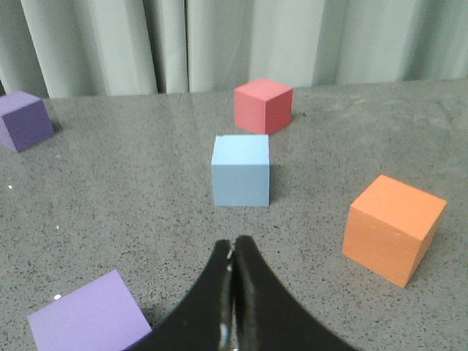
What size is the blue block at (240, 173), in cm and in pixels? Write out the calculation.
Physical size ≈ 8.1 cm
Edges: (240, 135), (240, 205)
Size in pixels = 205 - 135 = 70 px
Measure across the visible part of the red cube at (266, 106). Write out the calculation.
Physical size ≈ 8.4 cm
Edges: (235, 104), (291, 108)
Size in pixels = √((291 - 235)² + (108 - 104)²) = 56 px
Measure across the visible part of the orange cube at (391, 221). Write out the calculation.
Physical size ≈ 8.3 cm
Edges: (371, 270), (407, 185)
Size in pixels = √((407 - 371)² + (270 - 185)²) = 92 px
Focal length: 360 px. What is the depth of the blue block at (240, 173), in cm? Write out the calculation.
Depth = focal length · physical size / size in pixels = 360 · 8.1 / 70 = 41.7 cm
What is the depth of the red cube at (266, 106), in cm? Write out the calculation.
Depth = focal length · physical size / size in pixels = 360 · 8.4 / 56 = 54.0 cm
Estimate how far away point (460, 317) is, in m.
0.289
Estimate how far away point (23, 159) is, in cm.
49.5
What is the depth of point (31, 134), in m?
0.515
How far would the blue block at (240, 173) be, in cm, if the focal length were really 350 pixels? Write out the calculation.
Depth = focal length · physical size / size in pixels = 350 · 8.1 / 70 = 40.5 cm
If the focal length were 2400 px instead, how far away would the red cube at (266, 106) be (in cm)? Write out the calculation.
Depth = focal length · physical size / size in pixels = 2400 · 8.4 / 56 = 360.0 cm
